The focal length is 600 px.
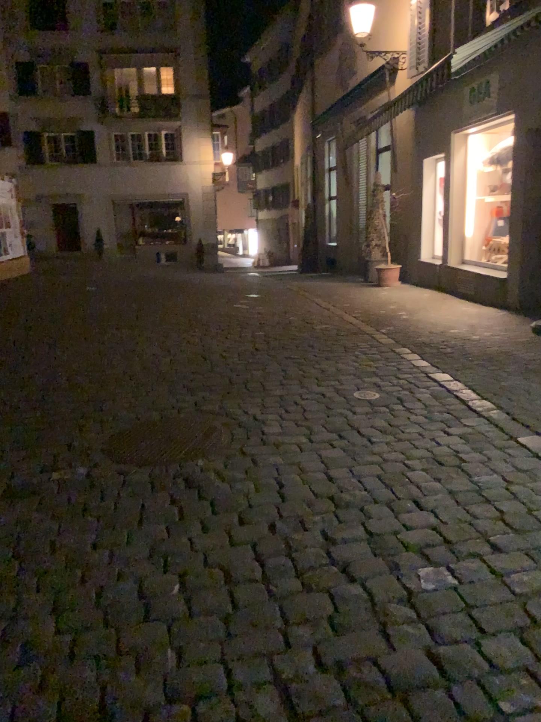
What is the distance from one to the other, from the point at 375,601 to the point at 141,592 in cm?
85

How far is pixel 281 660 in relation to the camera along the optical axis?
1.86m

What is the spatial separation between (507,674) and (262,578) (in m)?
0.89

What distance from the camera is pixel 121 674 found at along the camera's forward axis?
5.94 feet

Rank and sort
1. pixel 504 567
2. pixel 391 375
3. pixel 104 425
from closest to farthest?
pixel 504 567
pixel 104 425
pixel 391 375

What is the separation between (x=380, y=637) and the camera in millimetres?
1916

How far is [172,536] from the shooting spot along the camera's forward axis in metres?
2.56

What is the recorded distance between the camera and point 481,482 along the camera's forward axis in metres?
2.91

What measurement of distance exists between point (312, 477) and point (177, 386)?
1.79 m

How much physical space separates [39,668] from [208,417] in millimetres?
2155

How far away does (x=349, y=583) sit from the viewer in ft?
7.18

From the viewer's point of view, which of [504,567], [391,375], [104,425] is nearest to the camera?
[504,567]

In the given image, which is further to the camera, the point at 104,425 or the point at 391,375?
the point at 391,375

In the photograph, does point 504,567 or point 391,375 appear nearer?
point 504,567

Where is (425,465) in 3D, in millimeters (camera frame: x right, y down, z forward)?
(822, 590, 3137)

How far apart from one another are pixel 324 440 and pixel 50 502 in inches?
60.6

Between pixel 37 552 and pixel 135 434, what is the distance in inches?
48.5

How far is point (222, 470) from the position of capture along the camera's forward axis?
10.3 ft

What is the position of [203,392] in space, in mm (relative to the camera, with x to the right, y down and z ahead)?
(-491, 288, 4410)

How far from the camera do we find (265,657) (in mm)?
1872

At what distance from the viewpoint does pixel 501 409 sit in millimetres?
3867

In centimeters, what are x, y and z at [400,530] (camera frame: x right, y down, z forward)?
(55, 75, 252)
